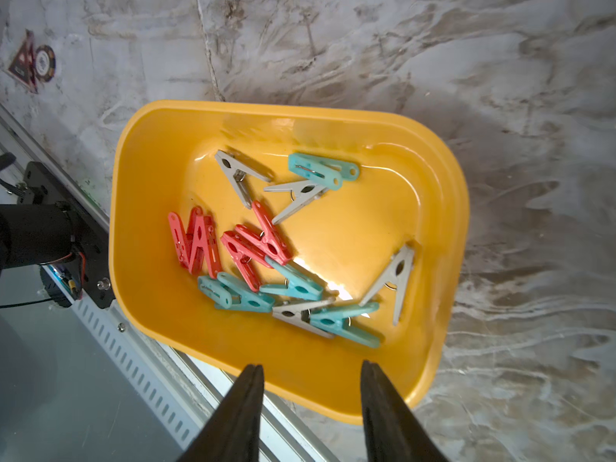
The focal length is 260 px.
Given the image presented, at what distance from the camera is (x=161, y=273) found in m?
0.24

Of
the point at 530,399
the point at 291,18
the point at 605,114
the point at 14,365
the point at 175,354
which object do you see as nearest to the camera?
the point at 605,114

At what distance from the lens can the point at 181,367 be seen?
0.922ft

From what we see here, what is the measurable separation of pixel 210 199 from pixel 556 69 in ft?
0.90

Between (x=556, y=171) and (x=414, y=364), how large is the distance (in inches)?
5.64

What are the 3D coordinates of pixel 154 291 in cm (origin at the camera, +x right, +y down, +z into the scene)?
(-13.4, 4.9, 23.0)

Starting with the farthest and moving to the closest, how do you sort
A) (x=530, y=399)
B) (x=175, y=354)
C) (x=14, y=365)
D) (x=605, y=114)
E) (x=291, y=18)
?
(x=14, y=365)
(x=175, y=354)
(x=291, y=18)
(x=530, y=399)
(x=605, y=114)

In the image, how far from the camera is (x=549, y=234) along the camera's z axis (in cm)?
16.4

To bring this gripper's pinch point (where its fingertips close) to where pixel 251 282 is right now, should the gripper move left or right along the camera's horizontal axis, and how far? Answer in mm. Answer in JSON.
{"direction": "left", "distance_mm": 52}

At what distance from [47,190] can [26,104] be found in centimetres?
12.0

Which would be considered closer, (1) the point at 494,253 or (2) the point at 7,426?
(1) the point at 494,253

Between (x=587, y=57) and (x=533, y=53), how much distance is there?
2.7cm

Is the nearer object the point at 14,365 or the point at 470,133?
the point at 470,133

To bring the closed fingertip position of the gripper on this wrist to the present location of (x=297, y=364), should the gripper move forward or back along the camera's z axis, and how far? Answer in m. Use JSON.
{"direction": "forward", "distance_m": 0.096}

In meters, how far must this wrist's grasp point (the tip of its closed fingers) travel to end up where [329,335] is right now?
0.12

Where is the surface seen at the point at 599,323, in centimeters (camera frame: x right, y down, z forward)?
(18.2, 5.4, 15.8)

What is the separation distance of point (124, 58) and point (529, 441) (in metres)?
0.48

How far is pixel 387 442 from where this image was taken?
0.221 ft

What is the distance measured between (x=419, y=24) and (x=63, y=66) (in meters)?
0.40

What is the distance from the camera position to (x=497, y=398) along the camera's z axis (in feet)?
0.59

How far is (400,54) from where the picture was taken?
18.7 centimetres

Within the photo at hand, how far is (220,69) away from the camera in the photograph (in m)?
0.24

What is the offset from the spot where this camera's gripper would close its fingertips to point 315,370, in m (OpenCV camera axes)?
(0.003, 0.043, 0.091)

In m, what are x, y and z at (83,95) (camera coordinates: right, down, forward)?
(-0.262, -0.148, 0.308)

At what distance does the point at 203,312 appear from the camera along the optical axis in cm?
23.0

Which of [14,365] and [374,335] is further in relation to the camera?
[14,365]

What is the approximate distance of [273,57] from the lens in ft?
0.73
